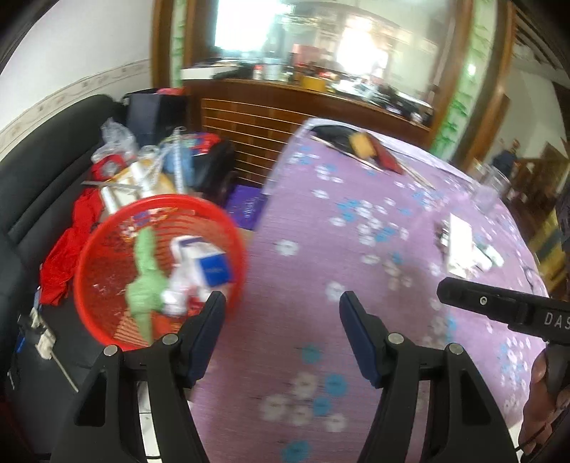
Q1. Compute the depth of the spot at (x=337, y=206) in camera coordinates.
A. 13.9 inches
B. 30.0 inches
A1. A

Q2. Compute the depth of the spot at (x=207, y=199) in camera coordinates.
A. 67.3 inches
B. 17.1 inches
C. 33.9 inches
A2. C

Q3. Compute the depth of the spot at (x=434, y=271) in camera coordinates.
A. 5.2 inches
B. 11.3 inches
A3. B

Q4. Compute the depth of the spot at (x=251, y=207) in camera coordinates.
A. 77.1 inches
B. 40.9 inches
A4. B

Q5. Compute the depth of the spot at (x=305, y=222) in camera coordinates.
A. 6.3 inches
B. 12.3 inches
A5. B

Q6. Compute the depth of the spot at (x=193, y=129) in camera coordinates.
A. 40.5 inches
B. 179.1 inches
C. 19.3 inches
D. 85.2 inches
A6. A

